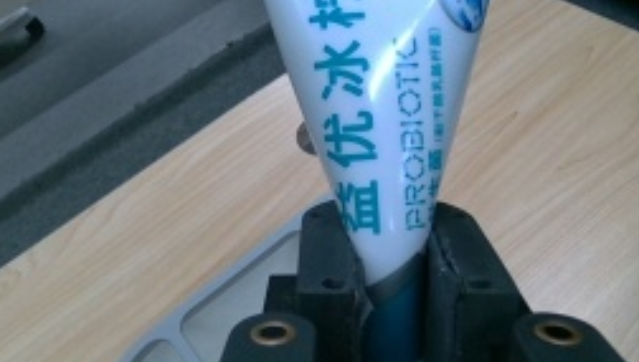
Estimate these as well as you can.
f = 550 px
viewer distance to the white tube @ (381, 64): 7.9 centimetres.
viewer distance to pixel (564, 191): 37.5 centimetres.
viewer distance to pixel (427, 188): 8.6 centimetres.
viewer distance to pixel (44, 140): 144.1 centimetres.
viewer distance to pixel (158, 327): 23.8 centimetres.
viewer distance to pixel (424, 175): 8.5 centimetres.
